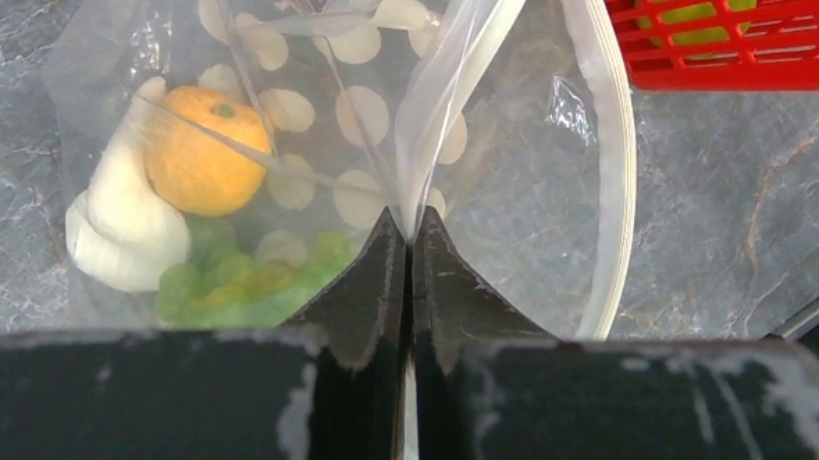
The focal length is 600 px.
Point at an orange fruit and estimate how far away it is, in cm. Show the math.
Location: (206, 177)
Endpoints: (148, 134), (264, 173)
Apparent size = √((264 − 148)² + (173 − 134)²) = 122 px
True size ≈ 5.9 cm
Distance from the camera = focal length × true size / apparent size = 600 × 5.9 / 122 = 29.0 cm
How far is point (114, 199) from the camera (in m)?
0.276
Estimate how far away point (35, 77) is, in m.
0.300
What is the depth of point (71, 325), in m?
0.299
